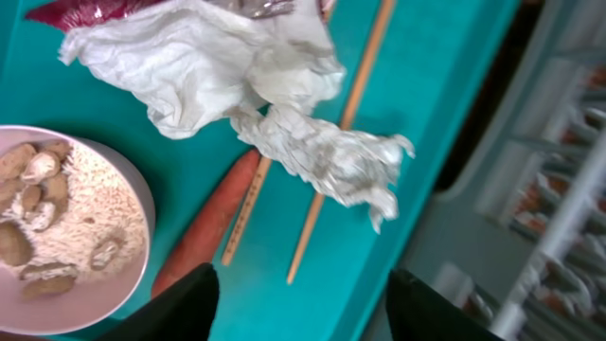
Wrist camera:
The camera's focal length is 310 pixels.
Q1. What's the left-right separation from the fingertips to the bowl at (60, 314)?
A1. About 5.7 in to the left, I think.

Q2. What forward advance puts the fingertips level with the bowl at (60, 314)?
A2. The bowl at (60, 314): 2.2 in.

Q3. In the gripper's camera frame: up or down to point at the bowl at (60, 314)?
A3. It's down.

Q4. pointing line of jaws within 1.6 in of the orange carrot at (192, 254)
A4. No.

Q5. How far must you still advance to be level with the orange carrot at (192, 254)?
A5. About 3.4 in.

